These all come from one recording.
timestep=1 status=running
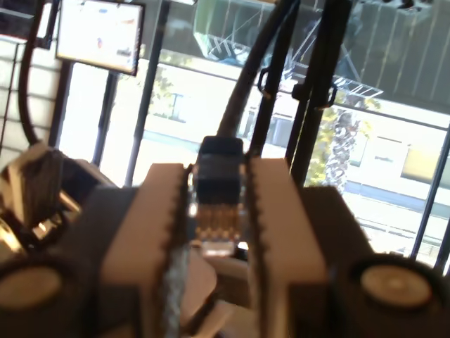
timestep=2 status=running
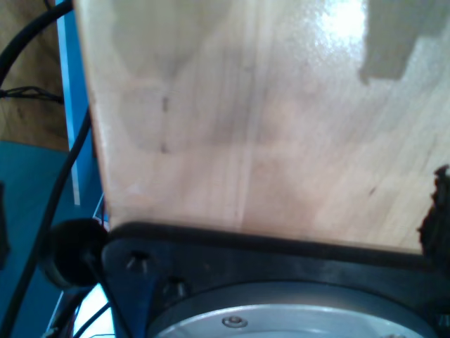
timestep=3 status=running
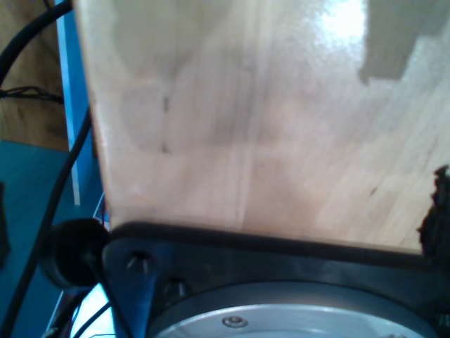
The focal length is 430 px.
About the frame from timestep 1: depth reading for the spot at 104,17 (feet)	7
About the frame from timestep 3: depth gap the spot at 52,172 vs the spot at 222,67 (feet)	3
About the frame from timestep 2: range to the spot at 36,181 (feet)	4
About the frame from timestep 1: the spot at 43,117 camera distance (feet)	9
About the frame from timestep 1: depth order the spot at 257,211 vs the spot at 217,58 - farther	spot at 217,58
